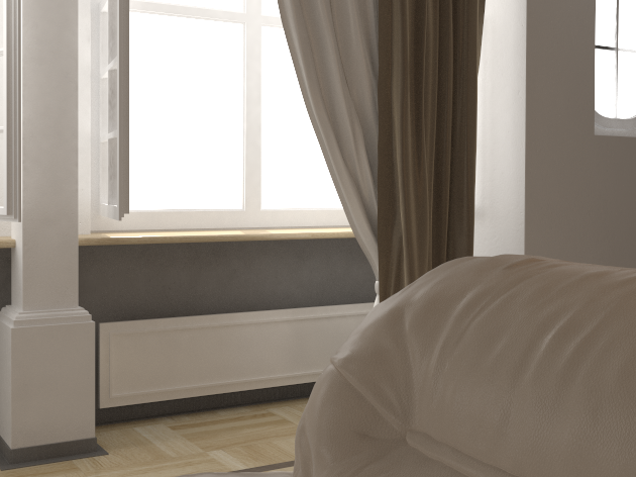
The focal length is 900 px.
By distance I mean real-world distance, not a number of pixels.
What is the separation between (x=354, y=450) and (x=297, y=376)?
2973 mm

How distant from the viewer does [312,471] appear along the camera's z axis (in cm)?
133

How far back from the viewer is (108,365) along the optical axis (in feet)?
12.3

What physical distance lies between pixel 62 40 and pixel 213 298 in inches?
52.7

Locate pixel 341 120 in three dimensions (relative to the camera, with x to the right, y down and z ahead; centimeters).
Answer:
(9, -47, 353)

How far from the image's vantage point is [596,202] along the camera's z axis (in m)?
4.00

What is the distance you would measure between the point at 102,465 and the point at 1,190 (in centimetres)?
116

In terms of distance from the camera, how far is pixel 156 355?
12.6 ft

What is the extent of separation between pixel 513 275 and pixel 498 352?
17 centimetres

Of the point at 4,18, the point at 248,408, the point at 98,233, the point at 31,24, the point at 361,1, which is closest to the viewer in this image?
the point at 4,18

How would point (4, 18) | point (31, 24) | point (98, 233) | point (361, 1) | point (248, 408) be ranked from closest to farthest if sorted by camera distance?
1. point (4, 18)
2. point (31, 24)
3. point (361, 1)
4. point (98, 233)
5. point (248, 408)

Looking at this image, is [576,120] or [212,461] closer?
[212,461]

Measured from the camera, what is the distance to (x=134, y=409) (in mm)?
3925

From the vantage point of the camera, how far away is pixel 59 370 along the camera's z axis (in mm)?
3349

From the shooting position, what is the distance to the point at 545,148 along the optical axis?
3.83m

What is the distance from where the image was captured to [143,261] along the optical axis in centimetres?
391

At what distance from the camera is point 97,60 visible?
153 inches

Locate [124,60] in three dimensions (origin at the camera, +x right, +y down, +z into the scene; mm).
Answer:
(-702, -649, 3263)

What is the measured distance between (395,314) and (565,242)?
9.05 ft

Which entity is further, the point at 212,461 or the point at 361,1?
the point at 361,1

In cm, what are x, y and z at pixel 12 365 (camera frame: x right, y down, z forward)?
(-109, 45, 327)

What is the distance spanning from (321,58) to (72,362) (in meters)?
1.49

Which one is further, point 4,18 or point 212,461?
point 212,461
